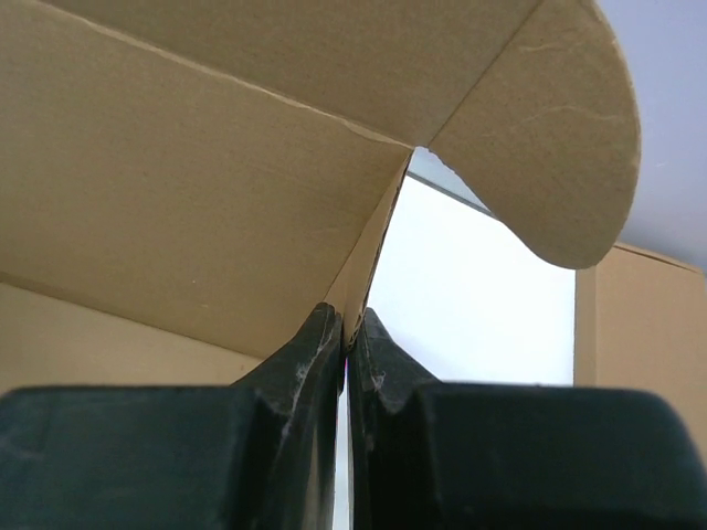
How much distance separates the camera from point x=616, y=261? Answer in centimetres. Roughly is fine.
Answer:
44 centimetres
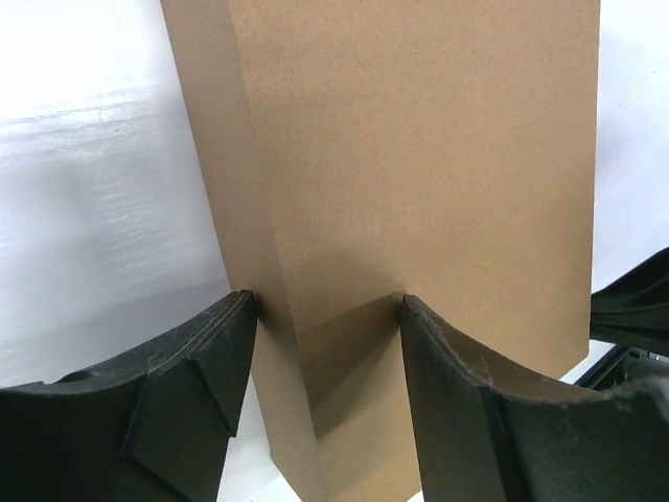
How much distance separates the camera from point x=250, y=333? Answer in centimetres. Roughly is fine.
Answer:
14 centimetres
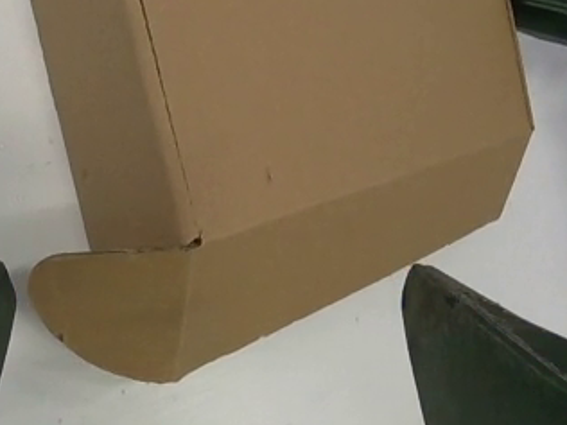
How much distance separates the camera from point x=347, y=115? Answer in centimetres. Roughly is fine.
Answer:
29 centimetres
